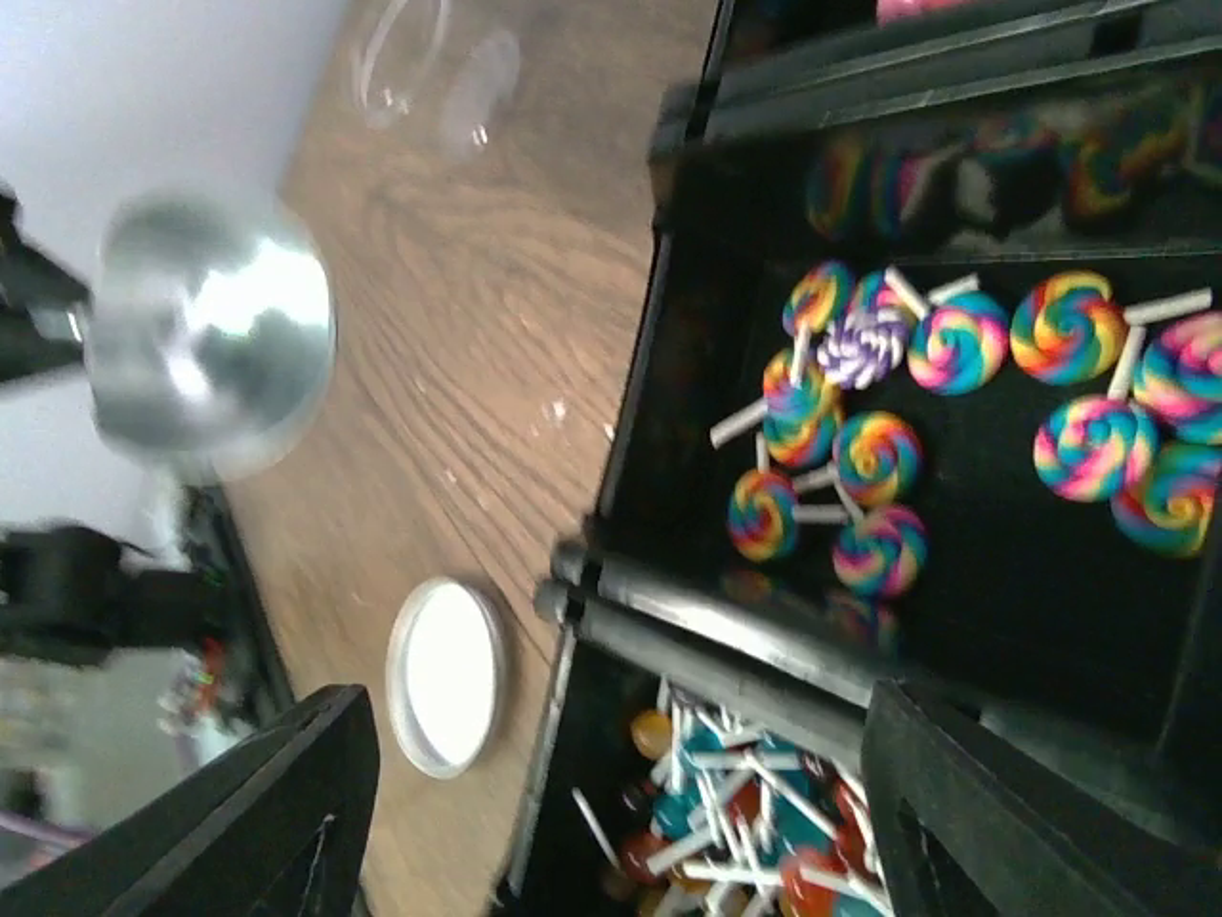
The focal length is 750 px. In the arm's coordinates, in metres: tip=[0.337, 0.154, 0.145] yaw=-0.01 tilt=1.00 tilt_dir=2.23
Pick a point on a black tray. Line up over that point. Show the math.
Black tray: at (1041, 610)
Spot straight below the gripper: (828, 714)
Gap right in the picture ≈ 0.017 m
Gap up in the picture ≈ 0.022 m
Picture right, in the arm's axes = (cos(yaw), sin(yaw)) = (cos(-0.01), sin(-0.01)) = (1.000, -0.010)
Picture up, in the arm's axes = (-sin(yaw), cos(yaw)) = (0.010, 1.000)
Move = gap right * picture right + gap up * picture up = 0.017 * (1.000, -0.010) + 0.022 * (0.010, 1.000) = (0.017, 0.022) m
New position = tip + move = (0.337, 0.154) + (0.017, 0.022) = (0.354, 0.176) m
Length of the move = sqrt(0.017^2 + 0.022^2) = 0.028 m
Lined up before the move (within 0.02 m)? 0.028 >= 0.02, so no
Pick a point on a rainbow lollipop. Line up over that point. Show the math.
Rainbow lollipop: at (1165, 514)
Spot straight below the gripper: (828, 714)
Gap right in the picture ≈ 0.046 m
Gap up in the picture ≈ 0.040 m
Picture right, in the arm's axes = (cos(yaw), sin(yaw)) = (cos(-0.01), sin(-0.01)) = (1.000, -0.010)
Picture up, in the arm's axes = (-sin(yaw), cos(yaw)) = (0.010, 1.000)
Move = gap right * picture right + gap up * picture up = 0.046 * (1.000, -0.010) + 0.040 * (0.010, 1.000) = (0.046, 0.040) m
New position = tip + move = (0.337, 0.154) + (0.046, 0.040) = (0.383, 0.194) m
Length of the move = sqrt(0.046^2 + 0.040^2) = 0.061 m
Lined up before the move (within 0.02 m)? 0.061 >= 0.02, so no
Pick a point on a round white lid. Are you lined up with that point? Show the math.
Round white lid: at (447, 644)
Spot straight below the gripper: (828, 714)
Gap right in the picture ≈ -0.241 m
Gap up in the picture ≈ 0.021 m
Picture right, in the arm's axes = (cos(yaw), sin(yaw)) = (cos(-0.01), sin(-0.01)) = (1.000, -0.010)
Picture up, in the arm's axes = (-sin(yaw), cos(yaw)) = (0.010, 1.000)
Move = gap right * picture right + gap up * picture up = -0.241 * (1.000, -0.010) + 0.021 * (0.010, 1.000) = (-0.241, 0.023) m
New position = tip + move = (0.337, 0.154) + (-0.241, 0.023) = (0.096, 0.177) m
Length of the move = sqrt((-0.241)^2 + 0.023^2) = 0.242 m
Lined up (within 0.02 m)? 0.242 >= 0.02, so no
